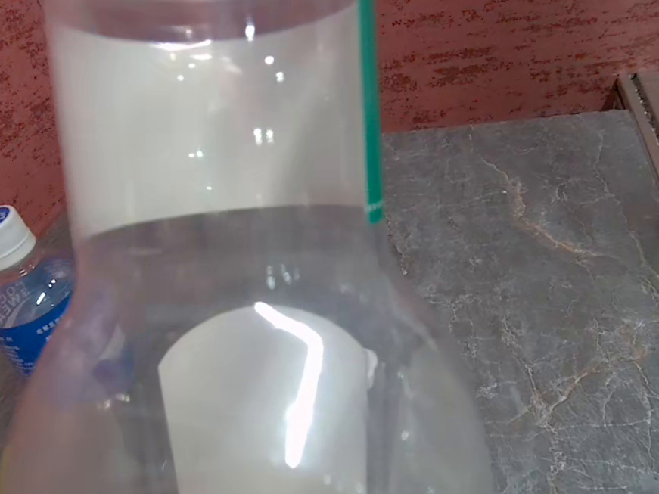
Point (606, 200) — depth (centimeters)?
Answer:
50.7
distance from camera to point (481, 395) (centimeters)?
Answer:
37.0
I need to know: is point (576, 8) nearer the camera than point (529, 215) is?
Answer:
no
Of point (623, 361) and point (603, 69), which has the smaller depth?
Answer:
point (623, 361)
